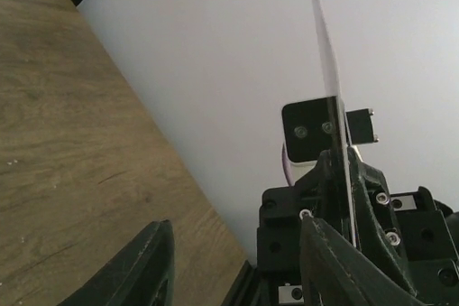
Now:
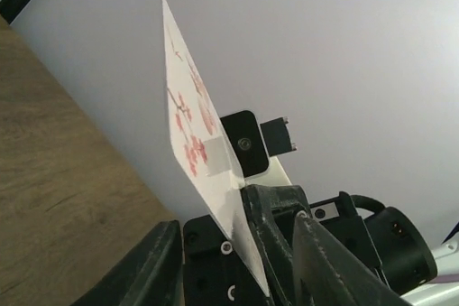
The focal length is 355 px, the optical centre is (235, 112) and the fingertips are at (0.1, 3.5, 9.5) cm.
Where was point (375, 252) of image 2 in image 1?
[453, 247]
